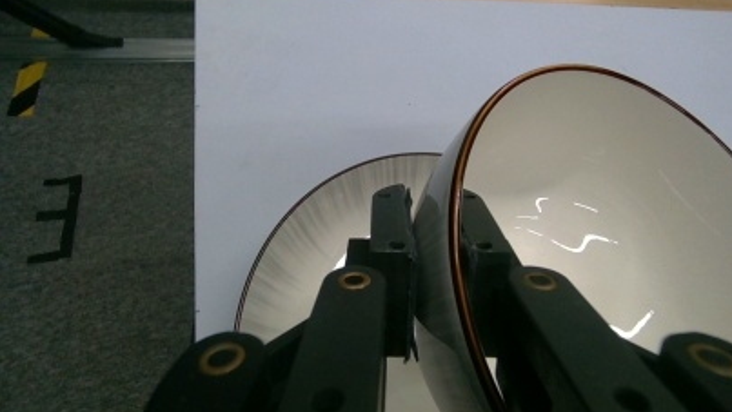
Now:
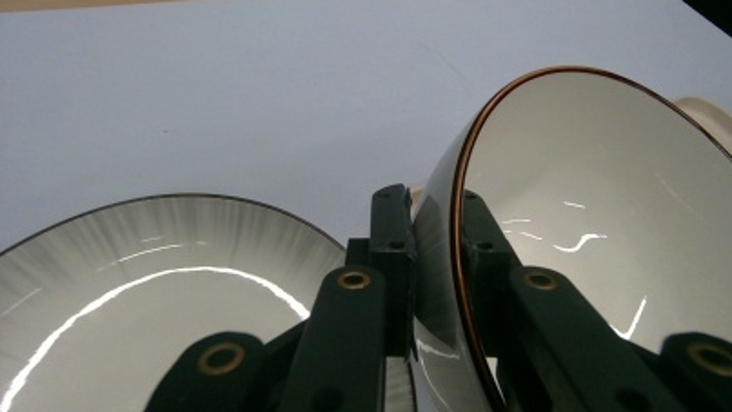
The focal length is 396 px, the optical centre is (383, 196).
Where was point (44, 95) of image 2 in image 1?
[317, 59]
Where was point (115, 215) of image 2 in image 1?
[406, 162]
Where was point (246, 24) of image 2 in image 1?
[464, 22]
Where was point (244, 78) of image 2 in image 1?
[467, 69]
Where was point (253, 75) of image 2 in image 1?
[474, 67]
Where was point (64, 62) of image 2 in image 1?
[328, 35]
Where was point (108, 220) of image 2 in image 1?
[401, 165]
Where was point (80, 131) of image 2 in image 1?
[345, 92]
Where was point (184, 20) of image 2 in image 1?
[414, 12]
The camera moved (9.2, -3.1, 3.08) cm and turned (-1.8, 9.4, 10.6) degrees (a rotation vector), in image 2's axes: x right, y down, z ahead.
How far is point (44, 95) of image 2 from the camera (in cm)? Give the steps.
In image 1: (317, 59)
Lens distortion: small
Corrected for the turn = (317, 59) rotated by (1.8, -9.4, -10.6) degrees = (220, 60)
Disparity in x = 220 − 44 = 176 px
Pixels from centre = 220 − 383 = -163 px
Depth = (focal length × move right − pixels from centre × move ahead) ÷ disparity = (396 × 9.2 − (-163) × 3.08) ÷ 176 = (3643.2 − (-502.04)) ÷ 176 = 4145.24 ÷ 176 = 23.6 cm
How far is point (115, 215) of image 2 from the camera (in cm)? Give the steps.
In image 1: (406, 162)
Lens distortion: small
Corrected for the turn = (406, 162) rotated by (1.8, -9.4, -10.6) degrees = (333, 152)
Disparity in x = 333 − 115 = 218 px
Pixels from centre = 333 − 383 = -50 px
Depth = (focal length × move right − pixels from centre × move ahead) ÷ disparity = (396 × 9.2 − (-50) × 3.08) ÷ 218 = (3643.2 − (-154)) ÷ 218 = 3797.2 ÷ 218 = 17.4 cm
